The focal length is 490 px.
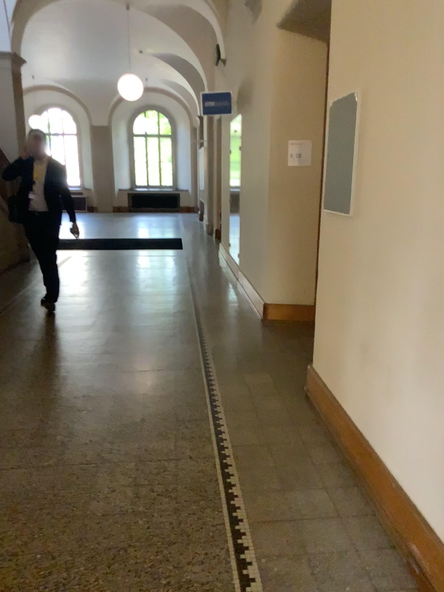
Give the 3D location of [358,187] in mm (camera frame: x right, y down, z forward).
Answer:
(667, -496, 2377)

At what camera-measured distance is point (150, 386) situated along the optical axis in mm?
3402

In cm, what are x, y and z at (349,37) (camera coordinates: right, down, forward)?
(65, -127, 247)

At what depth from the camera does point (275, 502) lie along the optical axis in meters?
2.19

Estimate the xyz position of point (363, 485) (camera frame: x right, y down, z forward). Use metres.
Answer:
(0.66, 0.91, 2.27)

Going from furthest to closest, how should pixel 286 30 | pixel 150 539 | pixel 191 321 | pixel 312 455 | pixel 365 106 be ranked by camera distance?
pixel 191 321
pixel 286 30
pixel 312 455
pixel 365 106
pixel 150 539

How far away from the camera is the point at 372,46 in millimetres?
2154

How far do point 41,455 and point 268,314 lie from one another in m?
2.79

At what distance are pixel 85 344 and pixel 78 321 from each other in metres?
0.68

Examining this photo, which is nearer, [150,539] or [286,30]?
[150,539]

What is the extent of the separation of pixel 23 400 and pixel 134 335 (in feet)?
4.62

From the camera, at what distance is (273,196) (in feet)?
15.0

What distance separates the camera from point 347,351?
101 inches

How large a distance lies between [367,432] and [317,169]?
2853mm

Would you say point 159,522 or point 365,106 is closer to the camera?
point 159,522

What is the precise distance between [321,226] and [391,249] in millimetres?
1046

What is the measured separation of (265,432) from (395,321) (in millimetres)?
1161

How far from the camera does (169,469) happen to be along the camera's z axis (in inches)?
96.0

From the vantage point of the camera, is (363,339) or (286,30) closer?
(363,339)

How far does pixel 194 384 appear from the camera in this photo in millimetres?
3443

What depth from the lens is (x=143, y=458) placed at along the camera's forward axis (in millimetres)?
2539

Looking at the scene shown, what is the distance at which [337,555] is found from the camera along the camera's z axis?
1900 mm

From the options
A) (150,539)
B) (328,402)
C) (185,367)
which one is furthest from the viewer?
(185,367)
